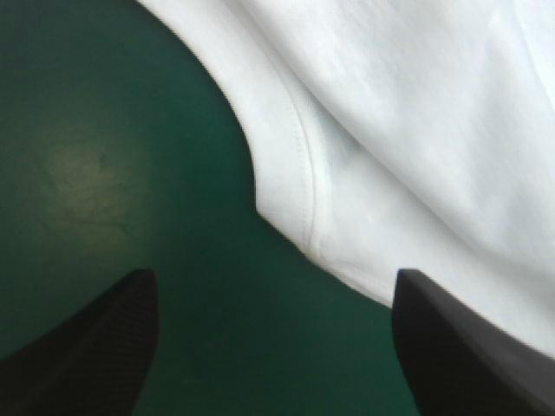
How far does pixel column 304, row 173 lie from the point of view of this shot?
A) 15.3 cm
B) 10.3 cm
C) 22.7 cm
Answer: A
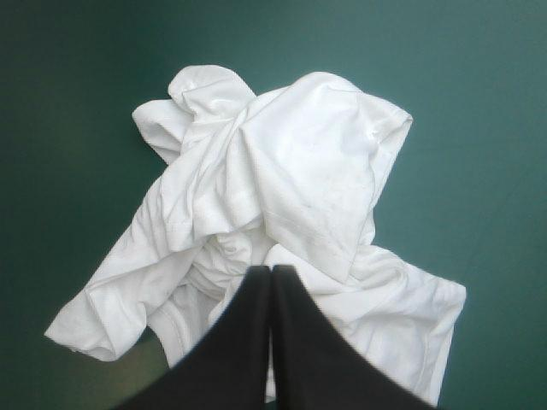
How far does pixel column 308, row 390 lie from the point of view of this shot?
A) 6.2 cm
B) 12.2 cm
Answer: A
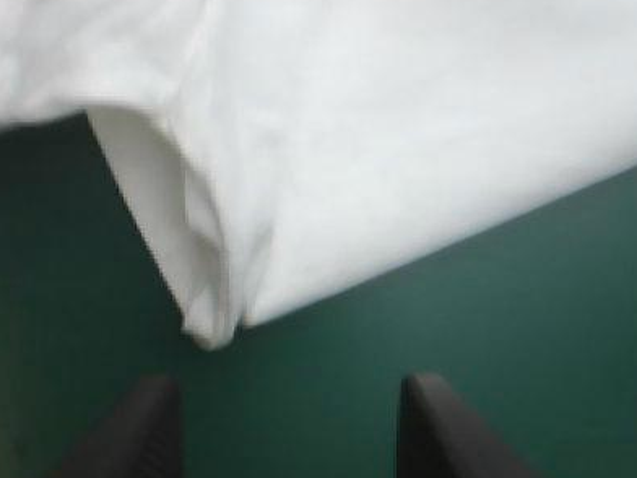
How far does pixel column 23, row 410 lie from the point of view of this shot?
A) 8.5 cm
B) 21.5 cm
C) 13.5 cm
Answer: B
